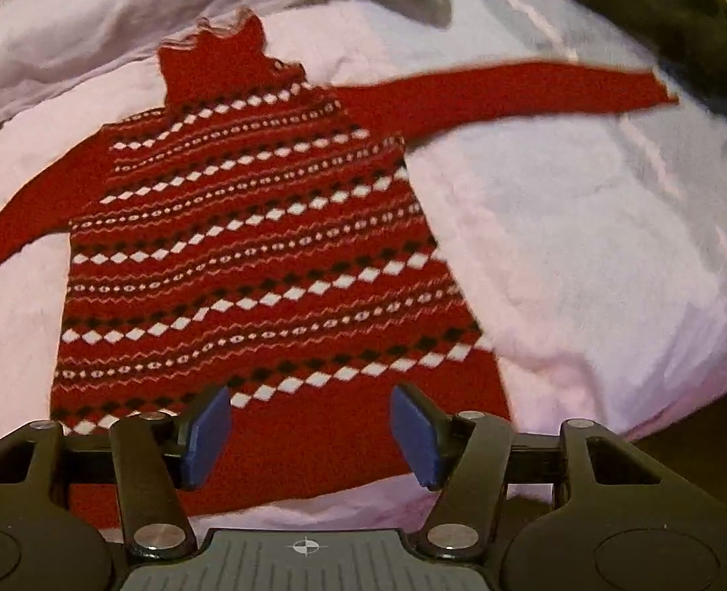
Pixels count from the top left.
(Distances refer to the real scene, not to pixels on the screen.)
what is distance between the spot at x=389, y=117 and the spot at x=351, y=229 About 18cm
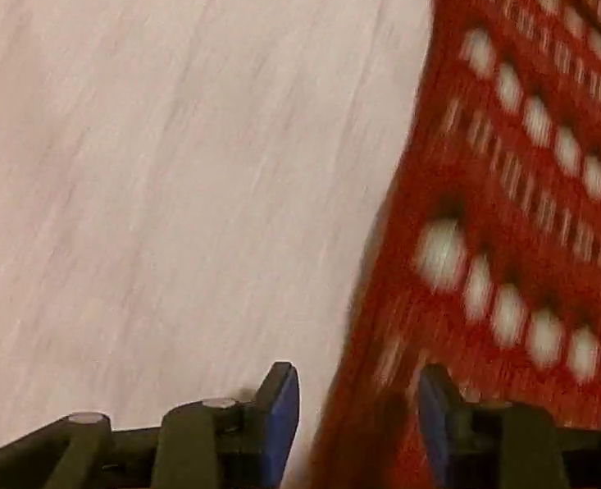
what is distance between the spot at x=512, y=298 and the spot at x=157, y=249 About 13cm
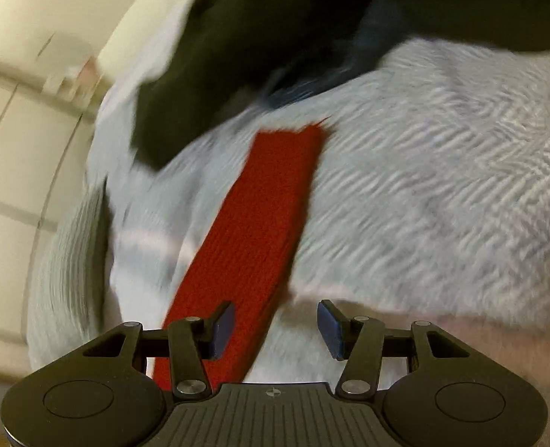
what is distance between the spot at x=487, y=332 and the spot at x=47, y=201 About 200cm
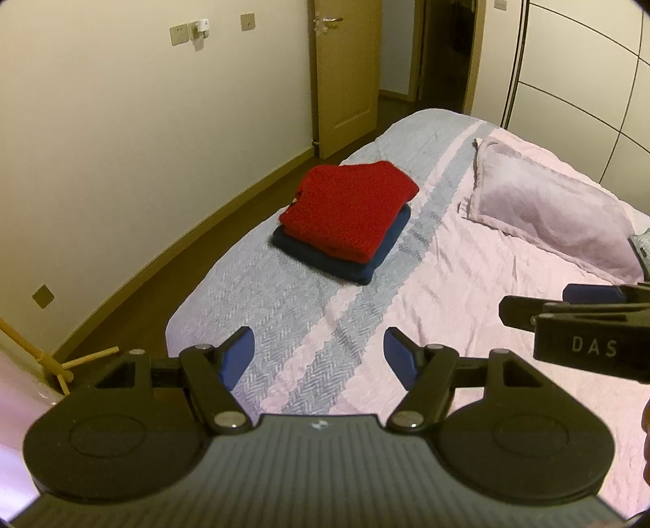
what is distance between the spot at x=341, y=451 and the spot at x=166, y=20 About 142cm
